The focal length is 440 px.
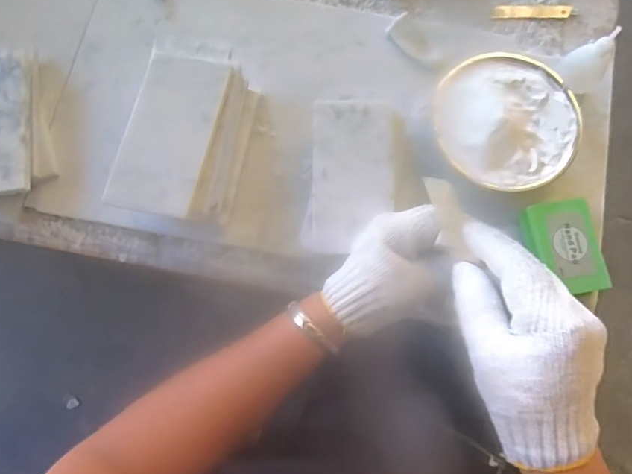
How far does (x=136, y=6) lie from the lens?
0.528 m

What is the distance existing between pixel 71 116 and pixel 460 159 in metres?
0.421

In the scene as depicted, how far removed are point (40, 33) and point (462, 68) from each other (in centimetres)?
46.8

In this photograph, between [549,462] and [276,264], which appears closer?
[549,462]

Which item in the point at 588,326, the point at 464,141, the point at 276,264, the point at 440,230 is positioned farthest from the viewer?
the point at 276,264

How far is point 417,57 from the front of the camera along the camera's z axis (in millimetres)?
491

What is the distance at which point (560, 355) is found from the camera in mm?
224

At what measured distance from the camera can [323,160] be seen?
418mm

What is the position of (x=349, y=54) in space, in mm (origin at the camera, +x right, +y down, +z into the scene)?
(41, -210, 497)

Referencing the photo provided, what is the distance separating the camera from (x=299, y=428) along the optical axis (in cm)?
40.8

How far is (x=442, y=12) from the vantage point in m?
0.513

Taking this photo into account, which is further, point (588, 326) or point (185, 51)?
point (185, 51)

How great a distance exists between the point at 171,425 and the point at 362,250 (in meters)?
0.176

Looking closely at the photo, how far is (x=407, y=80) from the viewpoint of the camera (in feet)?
1.609

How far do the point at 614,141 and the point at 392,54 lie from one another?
1262mm

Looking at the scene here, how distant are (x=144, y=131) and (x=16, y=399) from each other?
4.235ft

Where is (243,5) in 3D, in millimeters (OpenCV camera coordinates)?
(-85, -277, 529)

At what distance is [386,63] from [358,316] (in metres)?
0.311

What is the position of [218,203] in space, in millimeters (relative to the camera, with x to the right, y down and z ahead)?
(-94, -34, 440)

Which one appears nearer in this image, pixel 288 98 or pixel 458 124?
pixel 458 124

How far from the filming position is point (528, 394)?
0.763ft

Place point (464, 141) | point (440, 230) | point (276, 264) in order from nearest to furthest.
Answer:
point (440, 230), point (464, 141), point (276, 264)

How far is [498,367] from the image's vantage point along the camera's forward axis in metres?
0.241
